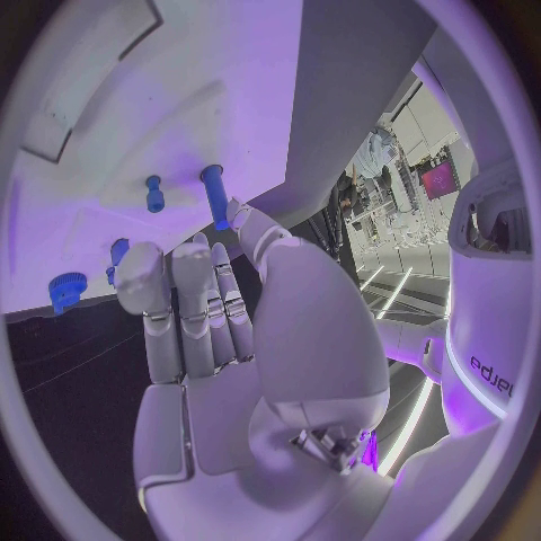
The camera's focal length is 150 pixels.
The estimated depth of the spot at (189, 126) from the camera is 7 cm.
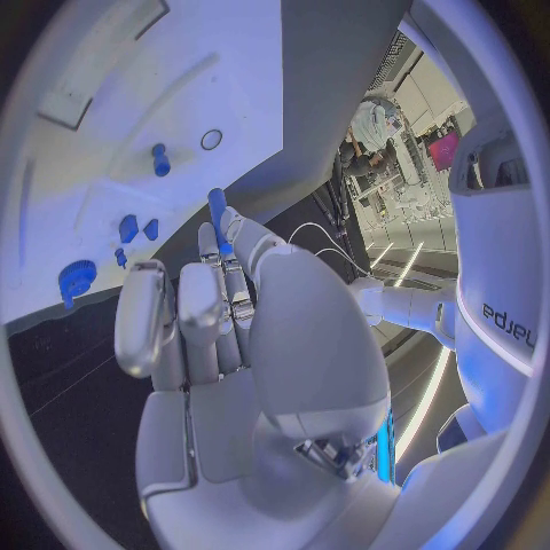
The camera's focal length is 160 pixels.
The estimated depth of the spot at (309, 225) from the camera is 63 cm.
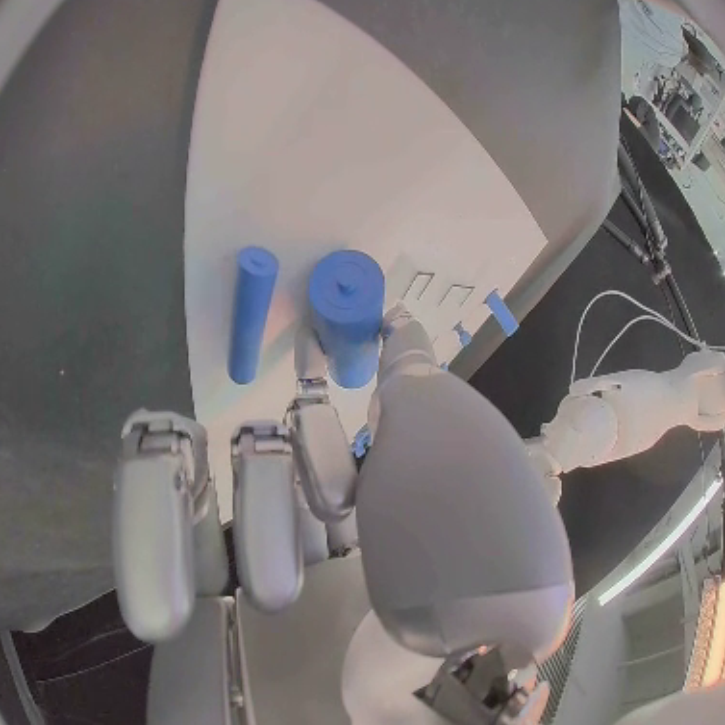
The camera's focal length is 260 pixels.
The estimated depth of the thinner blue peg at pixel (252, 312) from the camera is 9 cm.
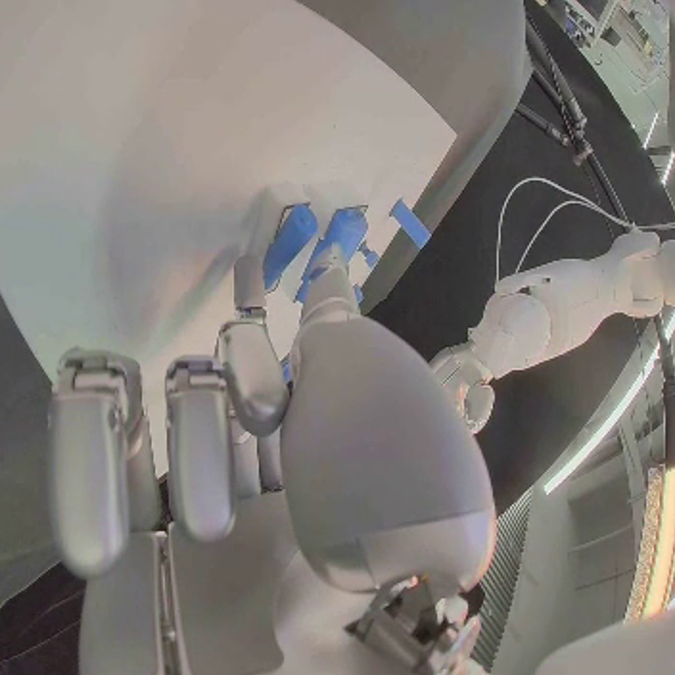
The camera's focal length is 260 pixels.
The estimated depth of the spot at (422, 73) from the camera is 14 cm.
